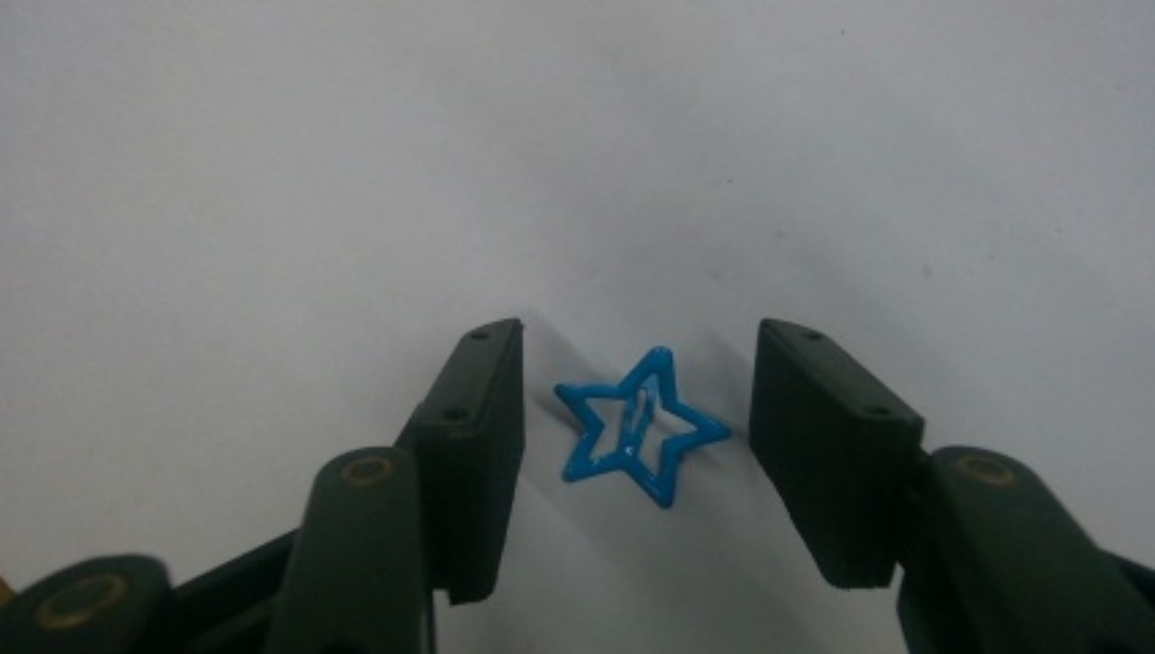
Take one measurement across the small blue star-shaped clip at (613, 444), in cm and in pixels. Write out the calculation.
Real size ≈ 2.8 cm
Opposite edges: (566, 463), (701, 412)
Apparent size = sqrt((701 - 566)^2 + (463 - 412)^2) = 144 px
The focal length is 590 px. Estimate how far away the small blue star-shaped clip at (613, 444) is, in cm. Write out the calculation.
Depth = focal length * real size / apparent size = 590 * 2.8 / 144 = 11.5 cm
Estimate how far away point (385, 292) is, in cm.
11.7
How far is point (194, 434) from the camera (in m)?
0.113
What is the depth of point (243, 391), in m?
0.114
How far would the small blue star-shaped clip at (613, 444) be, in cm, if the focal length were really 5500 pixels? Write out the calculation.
Depth = focal length * real size / apparent size = 5500 * 2.8 / 144 = 106.9 cm
